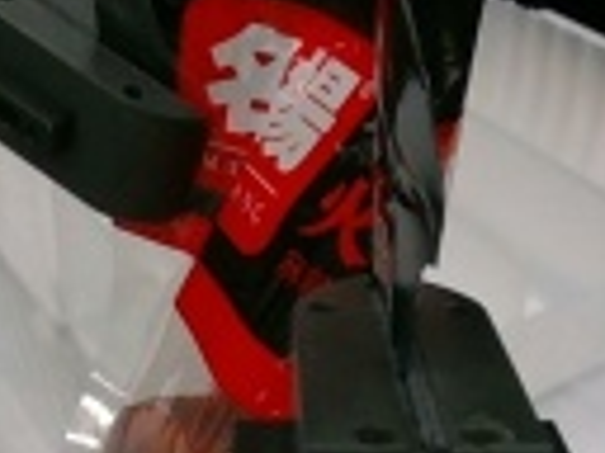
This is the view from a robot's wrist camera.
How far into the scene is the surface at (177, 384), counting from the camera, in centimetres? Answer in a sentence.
The depth of the surface at (177, 384) is 14.7 centimeters.

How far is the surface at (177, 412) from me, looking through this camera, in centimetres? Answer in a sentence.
Measured from the camera, the surface at (177, 412) is 14.6 centimeters away.

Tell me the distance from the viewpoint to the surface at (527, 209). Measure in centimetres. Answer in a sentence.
The estimated depth of the surface at (527, 209) from the camera is 37.3 centimeters.

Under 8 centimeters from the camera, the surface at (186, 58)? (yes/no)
no

